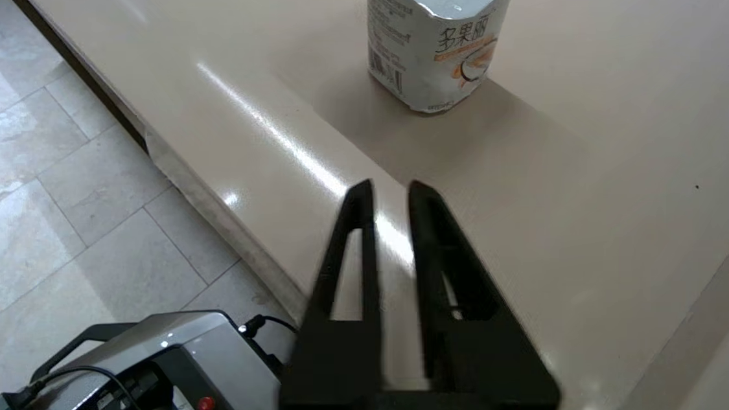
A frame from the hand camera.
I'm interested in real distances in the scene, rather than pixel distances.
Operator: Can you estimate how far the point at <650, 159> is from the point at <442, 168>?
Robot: About 8.0 cm.
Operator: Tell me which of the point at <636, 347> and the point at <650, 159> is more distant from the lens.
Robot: The point at <650, 159>.
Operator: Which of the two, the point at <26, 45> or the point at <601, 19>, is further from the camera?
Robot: The point at <26, 45>.
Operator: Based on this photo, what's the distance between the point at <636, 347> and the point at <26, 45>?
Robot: About 196.1 cm.
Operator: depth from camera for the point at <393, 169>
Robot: About 16.7 cm.
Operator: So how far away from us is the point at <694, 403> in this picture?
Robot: About 11.9 cm.
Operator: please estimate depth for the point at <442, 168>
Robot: About 16.6 cm.
